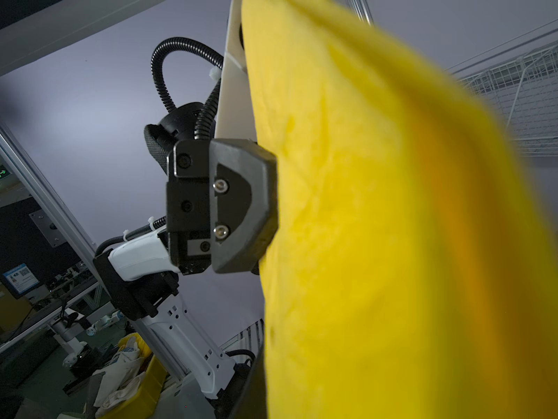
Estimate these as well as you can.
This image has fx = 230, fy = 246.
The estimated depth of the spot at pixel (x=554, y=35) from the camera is 36.5 centimeters.
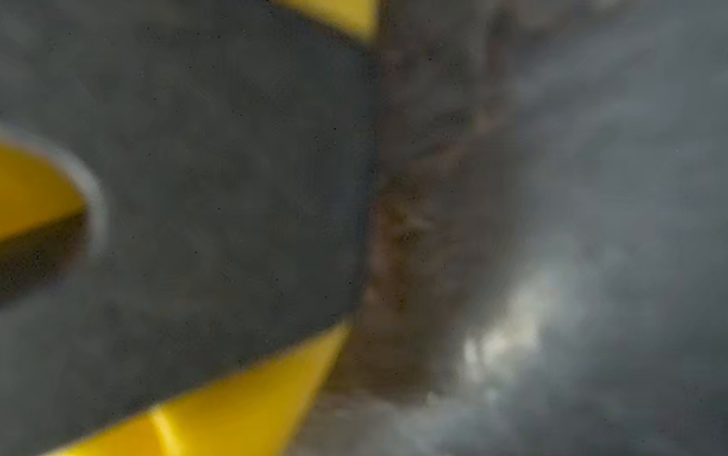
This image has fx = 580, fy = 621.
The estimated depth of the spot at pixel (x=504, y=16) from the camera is 4.4 centimeters.
